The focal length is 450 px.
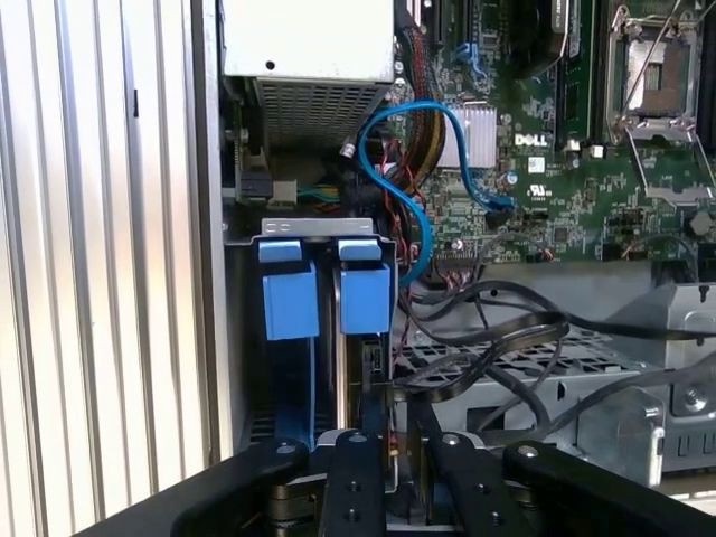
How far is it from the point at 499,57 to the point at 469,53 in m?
0.026

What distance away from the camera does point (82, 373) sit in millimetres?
307

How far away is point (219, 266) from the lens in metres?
0.160

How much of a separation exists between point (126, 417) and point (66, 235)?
0.135 metres

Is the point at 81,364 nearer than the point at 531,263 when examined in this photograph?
Yes

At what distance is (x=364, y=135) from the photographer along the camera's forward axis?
21.0 centimetres

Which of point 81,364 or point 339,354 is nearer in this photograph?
point 339,354

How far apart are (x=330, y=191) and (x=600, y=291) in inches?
9.97

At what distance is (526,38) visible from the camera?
27.7 cm

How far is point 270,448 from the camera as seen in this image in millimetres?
108

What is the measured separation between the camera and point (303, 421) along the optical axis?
234mm

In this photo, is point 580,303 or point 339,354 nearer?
point 339,354

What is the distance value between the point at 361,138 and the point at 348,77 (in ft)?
0.158

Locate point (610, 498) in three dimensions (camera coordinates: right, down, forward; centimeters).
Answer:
(5.0, 4.4, 8.7)

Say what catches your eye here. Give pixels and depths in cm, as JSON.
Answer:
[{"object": "blue-framed disk", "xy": [365, 301], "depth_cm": 18.1}]

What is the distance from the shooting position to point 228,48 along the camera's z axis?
154mm

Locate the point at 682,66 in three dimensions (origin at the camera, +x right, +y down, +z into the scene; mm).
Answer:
(254, -162, 341)

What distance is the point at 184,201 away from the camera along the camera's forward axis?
30.9cm
